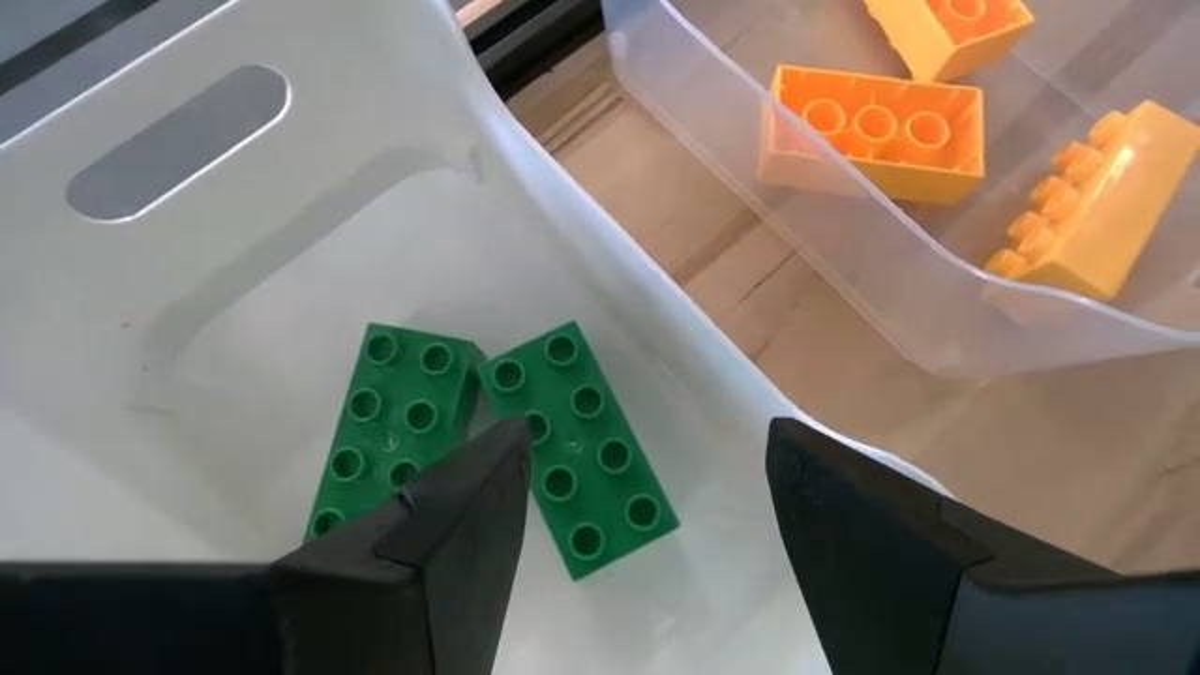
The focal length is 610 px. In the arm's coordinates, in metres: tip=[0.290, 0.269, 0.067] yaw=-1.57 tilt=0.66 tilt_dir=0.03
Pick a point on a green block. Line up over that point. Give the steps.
Green block: pixel (597, 490)
Spot straight below the gripper: (647, 478)
Error right in the picture ~ -0.014 m
Error up in the picture ~ -0.003 m
Picture right, in the arm's axes = (cos(yaw), sin(yaw)) = (cos(-1.57), sin(-1.57)) = (0.001, -1.000)
Picture up, in the arm's axes = (-sin(yaw), cos(yaw)) = (1.000, 0.001)
Move = error right * picture right + error up * picture up = -0.014 * (0.001, -1.000) + (-0.003) * (1.000, 0.001) = (-0.003, 0.014) m
New position = tip + move = (0.290, 0.269) + (-0.003, 0.014) = (0.287, 0.283) m
Distance to move = sqrt((-0.003)**2 + 0.014**2) = 0.014 m
Lined up to begin with (within 0.02 m)? 0.014 < 0.02, so yes
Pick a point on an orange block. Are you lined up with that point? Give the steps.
Orange block: pixel (902, 124)
Spot straight below the gripper: (647, 478)
Error right in the picture ~ 0.083 m
Error up in the picture ~ 0.110 m
Picture right, in the arm's axes = (cos(yaw), sin(yaw)) = (cos(-1.57), sin(-1.57)) = (0.001, -1.000)
Picture up, in the arm's axes = (-sin(yaw), cos(yaw)) = (1.000, 0.001)
Move = error right * picture right + error up * picture up = 0.083 * (0.001, -1.000) + 0.110 * (1.000, 0.001) = (0.110, -0.083) m
New position = tip + move = (0.290, 0.269) + (0.110, -0.083) = (0.400, 0.186) m
Distance to move = sqrt(0.110**2 + (-0.083)**2) = 0.138 m
Lined up (within 0.02 m)? 0.138 >= 0.02, so no
